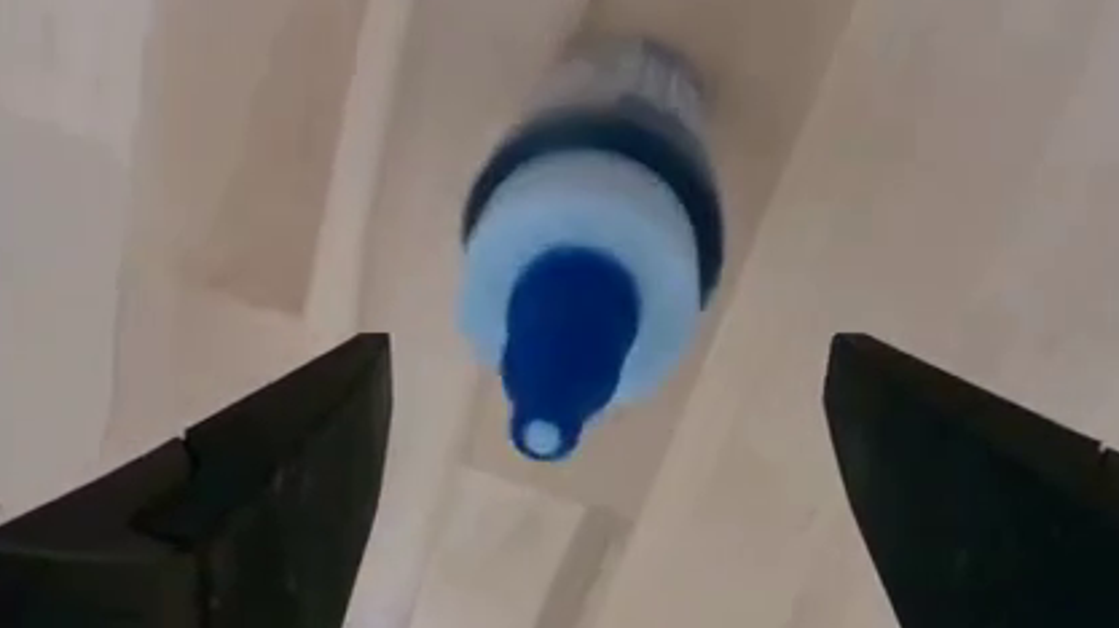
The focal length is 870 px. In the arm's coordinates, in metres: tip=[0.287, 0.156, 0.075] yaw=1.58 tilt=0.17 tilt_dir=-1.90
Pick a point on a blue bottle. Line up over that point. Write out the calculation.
Blue bottle: at (583, 269)
Spot straight below the gripper: (647, 203)
Offset right in the picture ≈ -0.003 m
Offset up in the picture ≈ 0.019 m, ignoring height (the point only appears below the landing spot because of the viewpoint)
Picture right, in the arm's axes = (cos(yaw), sin(yaw)) = (cos(1.58), sin(1.58)) = (-0.009, 1.000)
Picture up, in the arm's axes = (-sin(yaw), cos(yaw)) = (-1.000, -0.009)
Move = offset right × picture right + offset up × picture up = -0.003 × (-0.009, 1.000) + 0.019 × (-1.000, -0.009) = (-0.019, -0.003) m
New position = tip + move = (0.287, 0.156) + (-0.019, -0.003) = (0.268, 0.153) m
Length of the move = √((-0.019)² + (-0.003)²) = 0.019 m
Lined up before moving (within 0.02 m)? 0.019 < 0.02, so yes
